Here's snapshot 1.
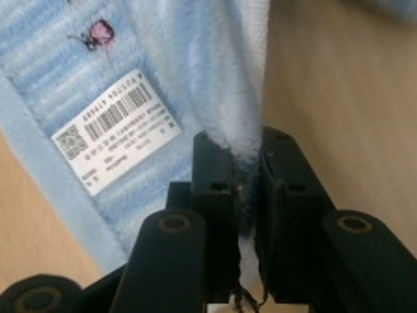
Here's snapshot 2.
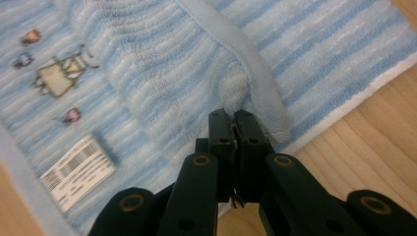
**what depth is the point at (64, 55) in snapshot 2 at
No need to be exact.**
132 mm.

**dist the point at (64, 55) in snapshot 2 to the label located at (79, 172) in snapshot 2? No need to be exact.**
74 mm.

